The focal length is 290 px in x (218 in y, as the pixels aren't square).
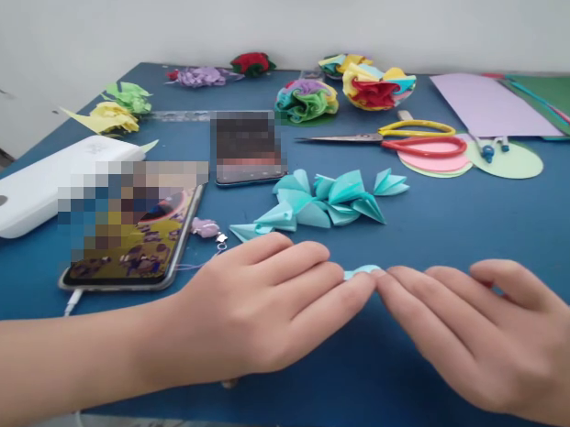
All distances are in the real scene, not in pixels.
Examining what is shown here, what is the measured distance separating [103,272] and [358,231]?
0.20m

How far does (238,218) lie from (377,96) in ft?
0.89

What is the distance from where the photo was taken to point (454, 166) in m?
0.31

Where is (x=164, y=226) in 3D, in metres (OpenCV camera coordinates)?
(-0.102, 0.013, 0.258)

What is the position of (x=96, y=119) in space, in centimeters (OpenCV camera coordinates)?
(-21.9, -14.5, 33.4)

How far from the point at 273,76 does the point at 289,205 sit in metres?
0.40

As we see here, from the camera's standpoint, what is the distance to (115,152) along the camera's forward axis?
303mm

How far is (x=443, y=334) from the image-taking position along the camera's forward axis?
139mm

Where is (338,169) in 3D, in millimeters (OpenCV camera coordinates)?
(59, -64, 308)

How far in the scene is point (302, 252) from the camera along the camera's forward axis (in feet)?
0.50

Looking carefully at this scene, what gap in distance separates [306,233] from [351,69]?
30.4 centimetres

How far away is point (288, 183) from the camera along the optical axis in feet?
0.91

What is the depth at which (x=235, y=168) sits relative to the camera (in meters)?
0.30

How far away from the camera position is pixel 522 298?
0.13 meters

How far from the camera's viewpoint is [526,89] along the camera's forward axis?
1.356ft

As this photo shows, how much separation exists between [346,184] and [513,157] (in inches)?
9.05

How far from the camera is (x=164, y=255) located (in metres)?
0.24
